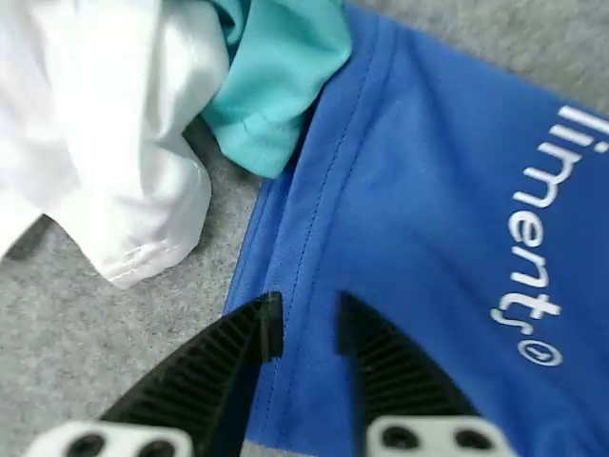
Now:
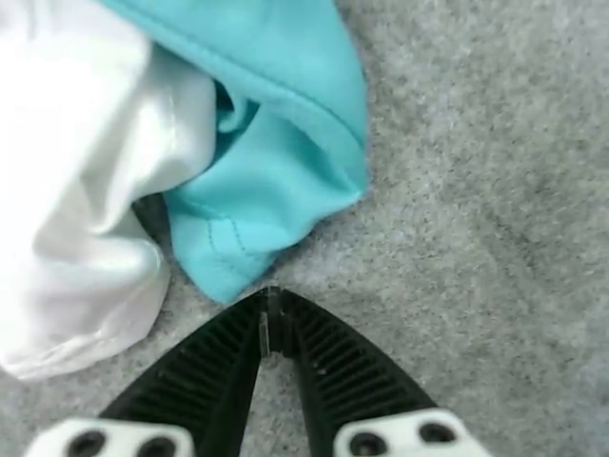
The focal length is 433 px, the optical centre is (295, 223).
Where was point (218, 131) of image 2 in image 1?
[227, 44]
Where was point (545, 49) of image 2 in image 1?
out of view
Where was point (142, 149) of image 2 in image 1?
[174, 67]
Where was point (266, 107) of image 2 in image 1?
[255, 6]
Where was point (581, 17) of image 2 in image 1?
out of view
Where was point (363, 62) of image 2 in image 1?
out of view
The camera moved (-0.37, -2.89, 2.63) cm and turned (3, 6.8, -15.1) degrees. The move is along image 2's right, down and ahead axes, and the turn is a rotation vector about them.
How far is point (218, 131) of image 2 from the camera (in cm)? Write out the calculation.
In image 1: (227, 44)
Lens distortion: small
With the camera's turn undone = (227, 44) rotated by (-3, -6.8, 15.1) degrees = (222, 49)
Disparity in y = 49 - 131 = -82 px
Pixels from centre = 49 - 223 = -174 px
Depth = (focal length * move down - pixels from centre * move ahead) / disparity = (433 * (-2.89) - (-174) * 2.63) / (-82) = (-1251.37 - (-457.62)) / (-82) = -793.75 / (-82) = 9.7 cm
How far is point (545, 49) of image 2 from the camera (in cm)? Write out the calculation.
In image 1: out of view, so can't triangulate
Depth: about 11.6 cm
